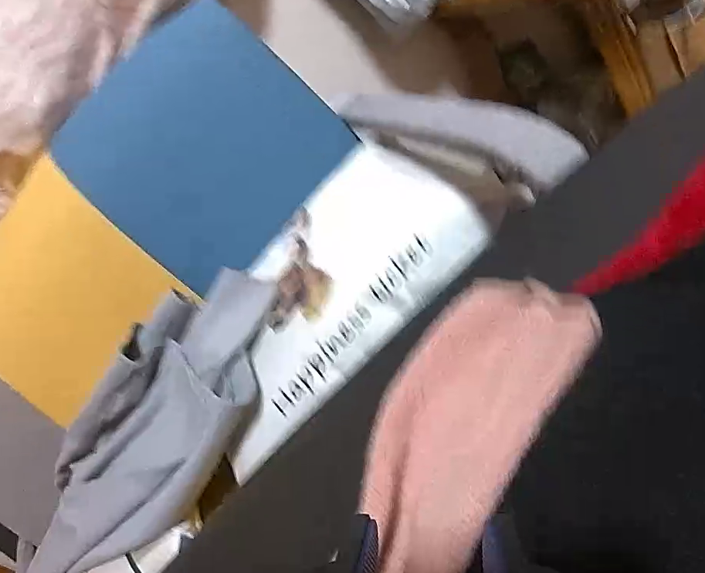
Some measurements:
Find the depth of the white printed bag at <360, 293>. In inches, please. Return JSON. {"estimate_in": 21.7}
how much deeper in the frame is the spot at <215, 102> than the spot at <368, 398>
In inches, please. Return JSON. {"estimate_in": 16.2}
Could you estimate how far the spot at <138, 423> is from the camera in inches? Return JSON. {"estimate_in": 26.6}
What is the distance between the camera and the spot at <399, 282> in inches? Return JSON. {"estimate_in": 21.4}
